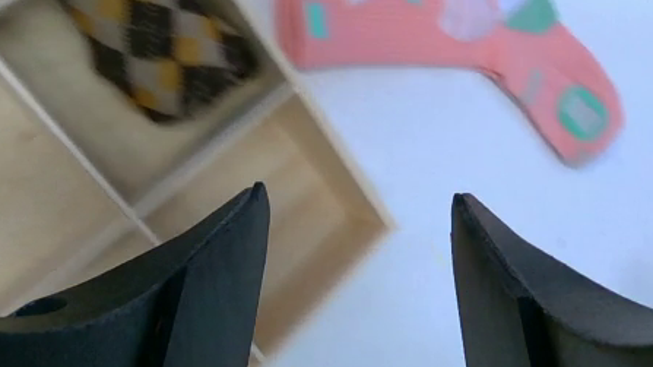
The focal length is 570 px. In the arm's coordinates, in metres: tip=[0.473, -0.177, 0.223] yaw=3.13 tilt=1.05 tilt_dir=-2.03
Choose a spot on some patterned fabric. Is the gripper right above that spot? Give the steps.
Patterned fabric: at (174, 57)
Spot straight below the gripper: (170, 172)
Error right in the picture: about -0.003 m
Error up in the picture: about 0.055 m
Picture right, in the arm's axes = (cos(yaw), sin(yaw)) = (cos(3.13), sin(3.13)) = (-1.000, 0.012)
Picture up, in the arm's axes = (-sin(yaw), cos(yaw)) = (-0.012, -1.000)
Move = error right * picture right + error up * picture up = -0.003 * (-1.000, 0.012) + 0.055 * (-0.012, -1.000) = (0.002, -0.055) m
Target = tip + move = (0.473, -0.177) + (0.002, -0.055) = (0.475, -0.232) m
Length of the move = sqrt(0.002^2 + (-0.055)^2) = 0.055 m
Lined up (within 0.02 m)? 0.055 >= 0.02, so no
